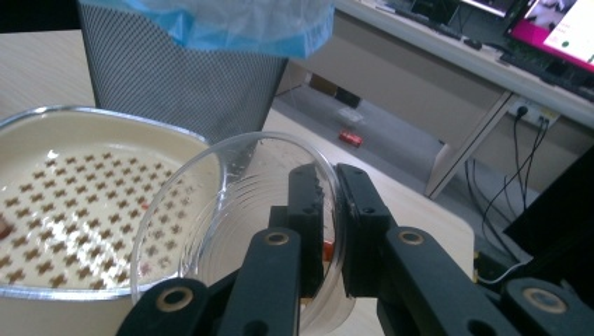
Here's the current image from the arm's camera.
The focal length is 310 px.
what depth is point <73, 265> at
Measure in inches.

6.3

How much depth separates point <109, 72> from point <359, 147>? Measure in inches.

62.5

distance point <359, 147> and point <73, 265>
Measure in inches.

69.7

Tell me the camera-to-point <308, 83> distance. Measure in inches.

90.8

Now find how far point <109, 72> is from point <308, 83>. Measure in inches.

84.0

